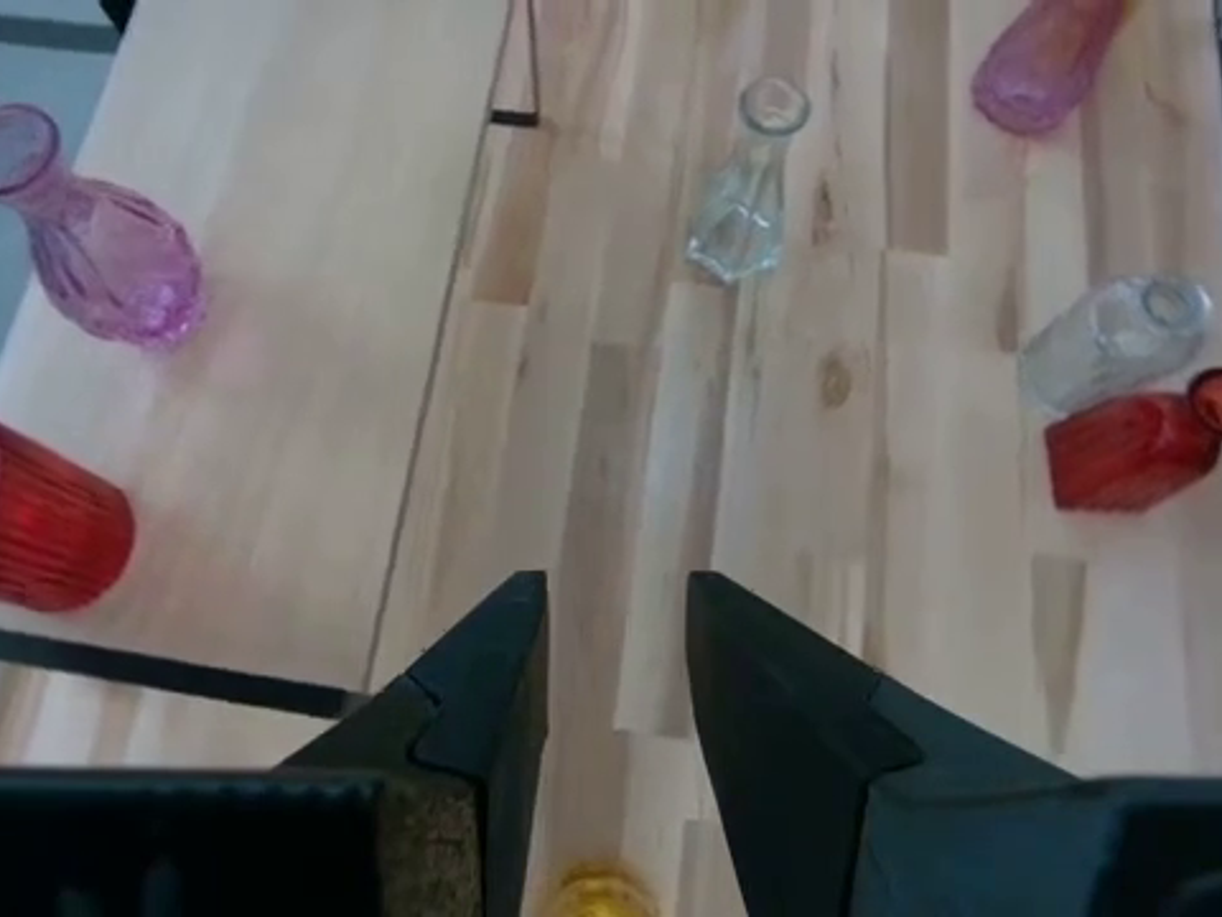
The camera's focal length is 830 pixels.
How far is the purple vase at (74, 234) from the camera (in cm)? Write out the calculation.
Real size ≈ 4.5 cm
Edge pixels: (39, 277), (114, 187)
Size in pixels = √((114 − 39)² + (277 − 187)²) = 117 px
Distance = focal length × real size / size in pixels = 830 × 4.5 / 117 = 31.9 cm
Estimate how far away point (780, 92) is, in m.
0.423
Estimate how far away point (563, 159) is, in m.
0.567
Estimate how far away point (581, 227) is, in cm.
55.1
